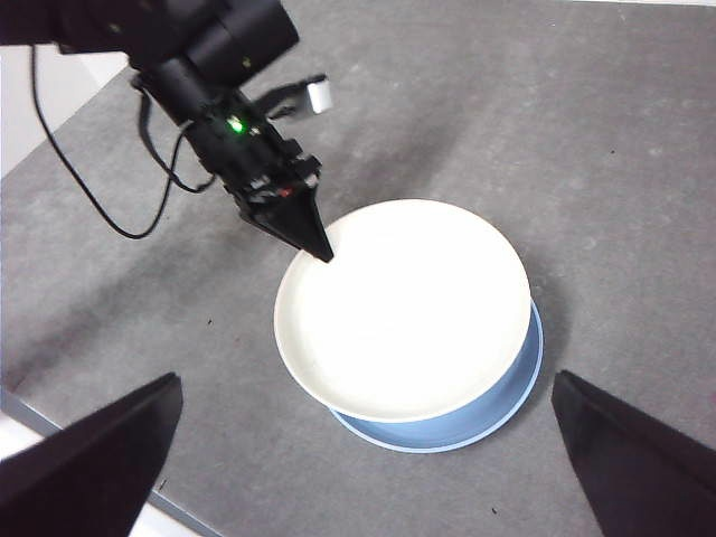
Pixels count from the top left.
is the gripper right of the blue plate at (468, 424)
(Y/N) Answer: N
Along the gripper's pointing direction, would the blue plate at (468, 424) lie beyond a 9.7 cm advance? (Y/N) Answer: Y
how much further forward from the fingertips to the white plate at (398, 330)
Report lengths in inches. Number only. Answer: 9.8
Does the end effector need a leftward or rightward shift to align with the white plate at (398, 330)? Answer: right
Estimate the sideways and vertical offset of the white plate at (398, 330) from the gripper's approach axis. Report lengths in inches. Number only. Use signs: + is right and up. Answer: [1.0, -4.7]
